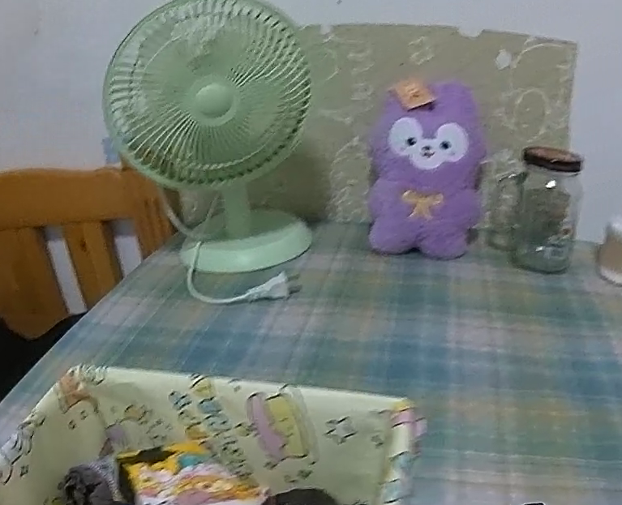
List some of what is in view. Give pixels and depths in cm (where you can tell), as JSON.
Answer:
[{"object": "green desk fan", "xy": [212, 123], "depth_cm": 49.4}, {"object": "glass jar", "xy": [548, 212]}, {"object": "cotton-swab tub", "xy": [621, 249], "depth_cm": 52.9}, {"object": "pastel packet", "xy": [191, 504], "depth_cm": 18.5}, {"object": "purple plush toy", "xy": [426, 172], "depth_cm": 58.3}]

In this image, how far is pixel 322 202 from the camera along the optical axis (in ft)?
2.426

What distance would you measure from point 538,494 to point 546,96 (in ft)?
1.708

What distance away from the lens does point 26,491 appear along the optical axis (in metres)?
0.205

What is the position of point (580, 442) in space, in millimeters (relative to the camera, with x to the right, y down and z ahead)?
(202, 131, 313)

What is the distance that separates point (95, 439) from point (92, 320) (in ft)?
0.942

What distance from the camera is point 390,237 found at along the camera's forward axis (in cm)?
61.4

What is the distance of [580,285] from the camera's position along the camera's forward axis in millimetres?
537

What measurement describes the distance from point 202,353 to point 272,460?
21.6 centimetres

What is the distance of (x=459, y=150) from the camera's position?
0.585m

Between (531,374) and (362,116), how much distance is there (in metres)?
0.423

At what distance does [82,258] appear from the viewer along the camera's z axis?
33.30 inches

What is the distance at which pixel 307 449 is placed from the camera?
0.786ft

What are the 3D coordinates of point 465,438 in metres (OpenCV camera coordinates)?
(0.113, 0.131, 0.330)

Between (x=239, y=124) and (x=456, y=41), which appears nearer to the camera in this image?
(x=239, y=124)

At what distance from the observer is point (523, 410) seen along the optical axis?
0.351 m

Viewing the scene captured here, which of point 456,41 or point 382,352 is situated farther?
point 456,41
